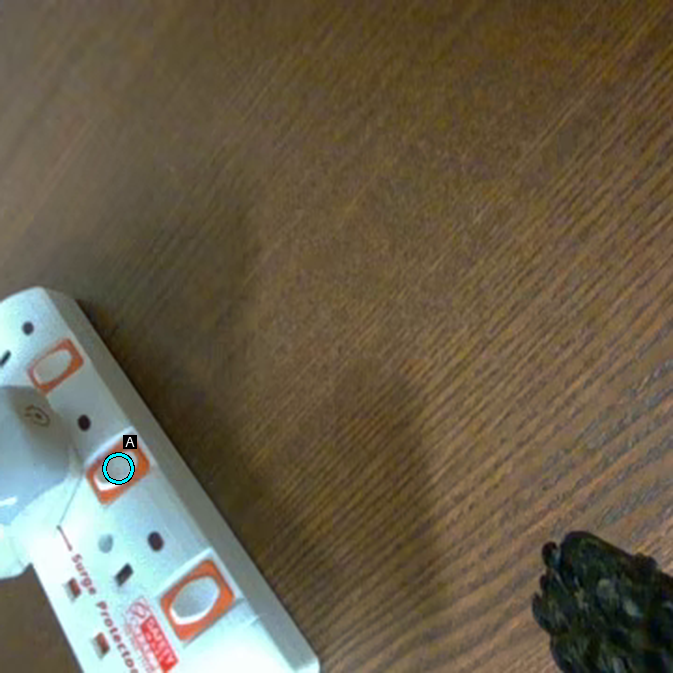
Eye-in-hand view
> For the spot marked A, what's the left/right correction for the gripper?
5 centimeters to the left
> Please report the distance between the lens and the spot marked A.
22 centimeters
